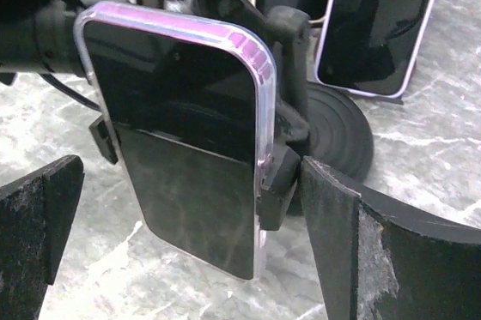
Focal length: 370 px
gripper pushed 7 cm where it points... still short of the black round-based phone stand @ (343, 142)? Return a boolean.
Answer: true
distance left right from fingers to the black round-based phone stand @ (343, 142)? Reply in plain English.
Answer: It comes to 11.4 cm right.
